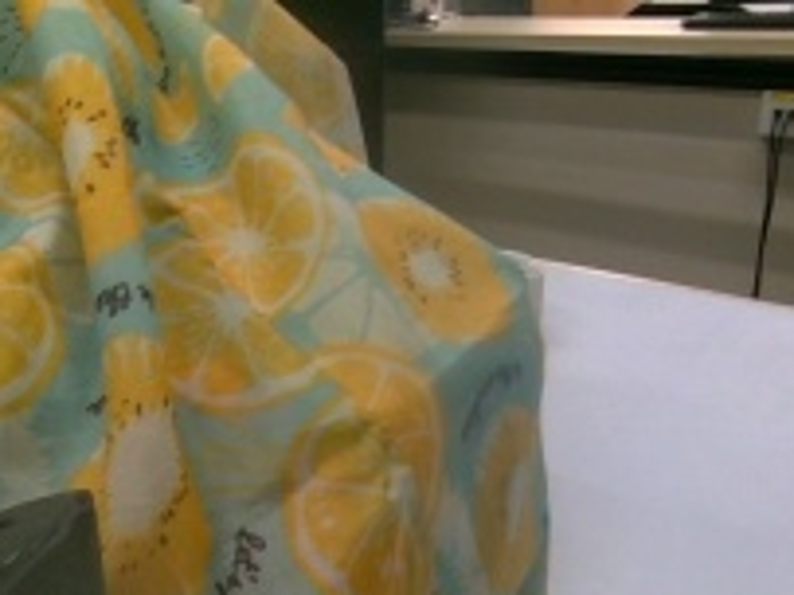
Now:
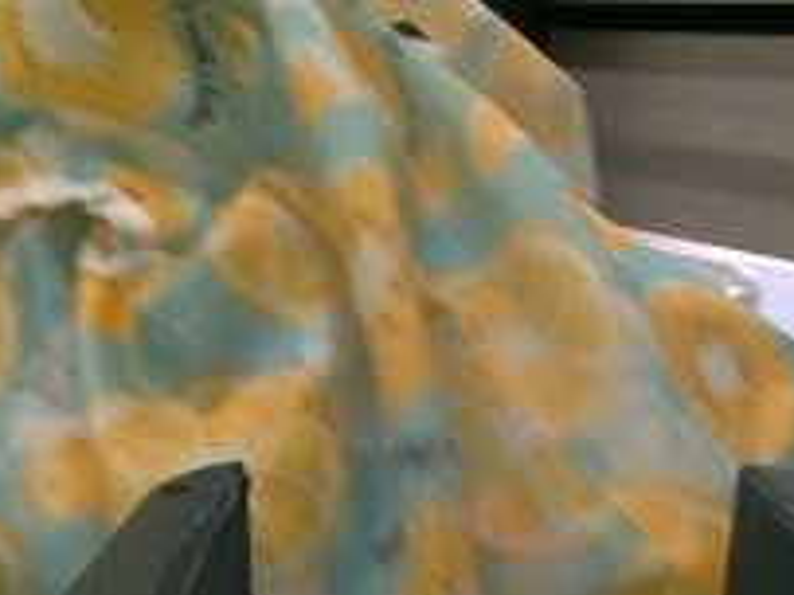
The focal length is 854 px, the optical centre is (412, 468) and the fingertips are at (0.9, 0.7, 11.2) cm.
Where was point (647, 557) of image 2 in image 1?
[344, 408]
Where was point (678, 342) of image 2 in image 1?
[389, 242]
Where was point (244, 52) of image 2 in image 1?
out of view
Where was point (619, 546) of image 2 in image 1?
[319, 399]
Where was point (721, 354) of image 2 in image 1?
[432, 257]
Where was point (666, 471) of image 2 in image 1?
[363, 335]
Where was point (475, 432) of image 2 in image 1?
[192, 308]
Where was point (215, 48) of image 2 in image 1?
out of view
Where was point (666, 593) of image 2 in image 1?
[361, 437]
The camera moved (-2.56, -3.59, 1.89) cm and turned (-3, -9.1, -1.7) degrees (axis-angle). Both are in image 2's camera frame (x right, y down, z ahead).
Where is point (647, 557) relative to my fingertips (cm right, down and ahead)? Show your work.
In image 1: (344, 408)
Lens distortion: small
Corrected for the turn = (344, 408) rotated by (3, 9.1, 1.7) degrees = (482, 363)
Shift in y = 363 - 557 = -194 px
Pixels from centre = 363 - 468 = -105 px
Depth = (focal length × move down - pixels from centre × move ahead) / shift = (854 × (-3.59) - (-105) × 1.89) / (-194) = (-3065.86 - (-198.45)) / (-194) = -2867.41 / (-194) = 14.8 cm
Right of the camera = (x - centre x) × depth / focal length = (647 - 412) × 14.8 / 854 = 4.1 cm
Down from the camera = (y - centre y) × depth / focal length = (557 - 468) × 14.8 / 854 = 1.5 cm
Offset = (right, down, depth) - fingertips = (4.1, 1.5, 14.8) - (0.9, 0.7, 11.2) = (3.2, 0.8, 3.6) cm
Between the fingers? no
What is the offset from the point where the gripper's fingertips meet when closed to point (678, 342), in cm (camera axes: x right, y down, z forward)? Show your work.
In image 1: (389, 242)
Lens distortion: small
Corrected for the turn = (389, 242) rotated by (3, 9.1, 1.7) degrees = (534, 192)
Shift in y = 192 - 342 = -150 px
Pixels from centre = 192 - 468 = -276 px
Depth = (focal length × move down - pixels from centre × move ahead) / shift = (854 × (-3.59) - (-276) × 1.89) / (-150) = (-3065.86 - (-521.64)) / (-150) = -2544.22 / (-150) = 17.0 cm
Right of the camera = (x - centre x) × depth / focal length = (678 - 412) × 17.0 / 854 = 5.3 cm
Down from the camera = (y - centre y) × depth / focal length = (342 - 468) × 17.0 / 854 = -2.5 cm
Offset = (right, down, depth) - fingertips = (5.3, -2.5, 17.0) - (0.9, 0.7, 11.2) = (4.4, -3.2, 5.8) cm
Between the fingers? no
